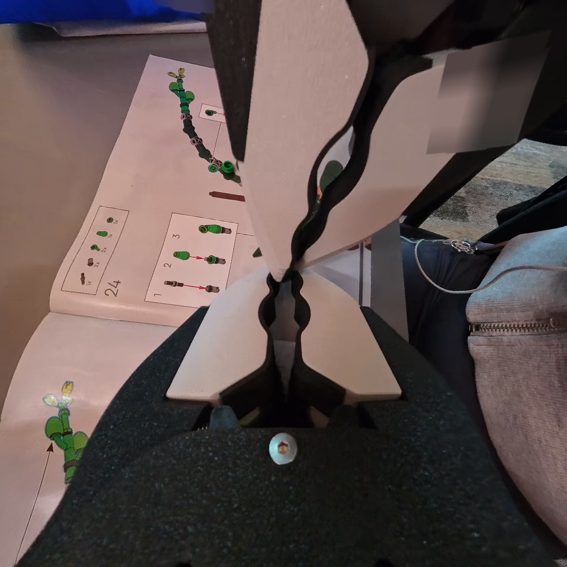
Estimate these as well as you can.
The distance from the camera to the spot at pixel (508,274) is 19 cm.
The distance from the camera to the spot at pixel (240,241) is 15 cm.
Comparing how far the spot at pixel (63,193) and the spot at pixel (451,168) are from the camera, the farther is the spot at pixel (63,193).
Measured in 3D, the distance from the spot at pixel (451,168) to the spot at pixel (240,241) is 11 cm.
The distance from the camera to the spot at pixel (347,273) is 15 cm.
